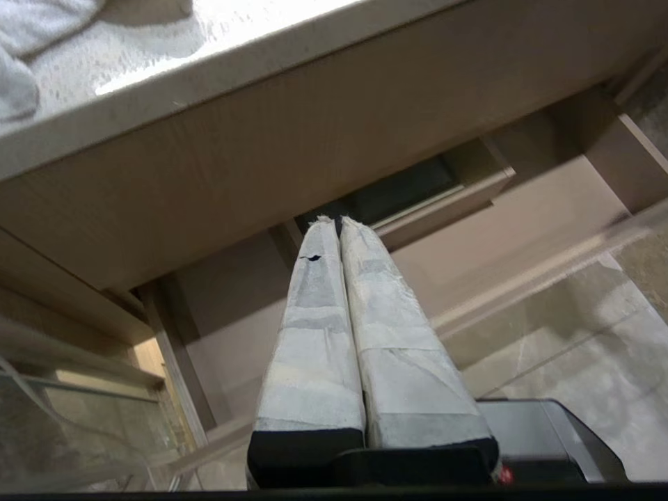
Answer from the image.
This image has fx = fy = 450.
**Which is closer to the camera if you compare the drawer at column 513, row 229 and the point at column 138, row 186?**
The point at column 138, row 186 sits closer.

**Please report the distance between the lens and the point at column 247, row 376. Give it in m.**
Estimated at 0.788 m.

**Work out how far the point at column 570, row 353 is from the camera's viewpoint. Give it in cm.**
The point at column 570, row 353 sits about 112.0 cm away.

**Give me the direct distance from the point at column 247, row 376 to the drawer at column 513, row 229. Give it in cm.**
They're about 60.6 cm apart.

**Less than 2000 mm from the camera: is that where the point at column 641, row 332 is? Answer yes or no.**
yes

